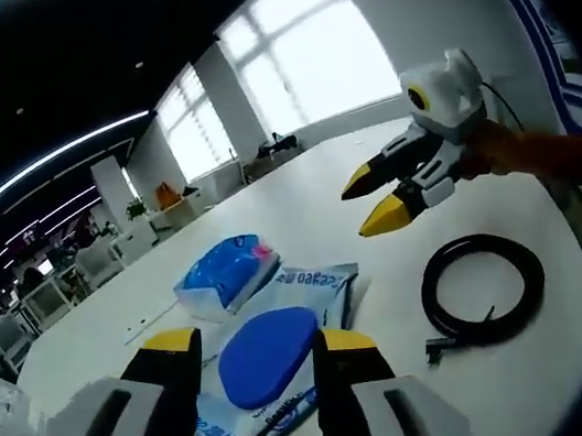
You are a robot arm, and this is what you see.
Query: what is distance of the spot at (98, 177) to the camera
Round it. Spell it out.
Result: three hundred seventy centimetres
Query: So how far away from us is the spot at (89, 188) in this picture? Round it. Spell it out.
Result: three hundred seventy-eight centimetres
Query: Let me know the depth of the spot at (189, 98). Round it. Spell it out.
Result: three hundred twenty-seven centimetres
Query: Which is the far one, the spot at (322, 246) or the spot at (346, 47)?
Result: the spot at (346, 47)
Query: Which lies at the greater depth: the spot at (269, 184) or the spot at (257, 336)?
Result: the spot at (269, 184)
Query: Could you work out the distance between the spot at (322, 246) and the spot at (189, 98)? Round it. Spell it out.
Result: three hundred ninety-seven centimetres
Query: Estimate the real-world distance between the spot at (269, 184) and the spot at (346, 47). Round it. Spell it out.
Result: one hundred eighty centimetres
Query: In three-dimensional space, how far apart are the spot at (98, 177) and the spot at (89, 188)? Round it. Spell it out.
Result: forty-six centimetres
